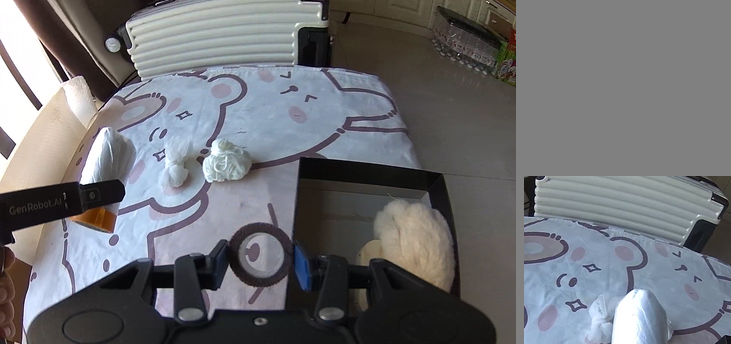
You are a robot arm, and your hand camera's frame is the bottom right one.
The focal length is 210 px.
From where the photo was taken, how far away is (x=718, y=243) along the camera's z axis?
3.571 feet

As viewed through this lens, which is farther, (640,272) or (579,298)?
(640,272)

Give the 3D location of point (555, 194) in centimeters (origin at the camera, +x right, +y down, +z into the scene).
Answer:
(-17.6, -17.2, 50.0)

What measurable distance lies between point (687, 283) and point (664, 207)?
198mm

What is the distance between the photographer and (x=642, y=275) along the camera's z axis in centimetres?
45.8

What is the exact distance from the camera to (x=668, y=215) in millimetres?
534

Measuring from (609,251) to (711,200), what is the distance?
282mm

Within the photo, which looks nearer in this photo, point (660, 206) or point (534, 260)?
point (534, 260)

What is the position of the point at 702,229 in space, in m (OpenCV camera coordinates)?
(0.198, -0.090, 0.554)

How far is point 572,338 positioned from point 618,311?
19.0 cm

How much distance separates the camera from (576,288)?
0.388m

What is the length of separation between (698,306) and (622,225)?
0.279 meters

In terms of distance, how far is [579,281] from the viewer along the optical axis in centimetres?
40.1

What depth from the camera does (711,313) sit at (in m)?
0.426

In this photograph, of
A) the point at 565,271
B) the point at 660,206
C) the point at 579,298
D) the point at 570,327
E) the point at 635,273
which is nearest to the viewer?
the point at 570,327

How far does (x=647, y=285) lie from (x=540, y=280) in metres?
0.215

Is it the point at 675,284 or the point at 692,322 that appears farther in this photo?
the point at 675,284

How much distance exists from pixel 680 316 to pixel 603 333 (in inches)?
6.70

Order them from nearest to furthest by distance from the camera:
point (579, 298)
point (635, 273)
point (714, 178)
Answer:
point (579, 298)
point (635, 273)
point (714, 178)

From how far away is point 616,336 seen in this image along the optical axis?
140 millimetres

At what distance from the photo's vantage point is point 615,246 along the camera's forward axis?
0.506 m

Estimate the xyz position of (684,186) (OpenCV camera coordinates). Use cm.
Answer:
(13.2, -18.3, 48.1)

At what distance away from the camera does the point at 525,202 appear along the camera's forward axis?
568mm
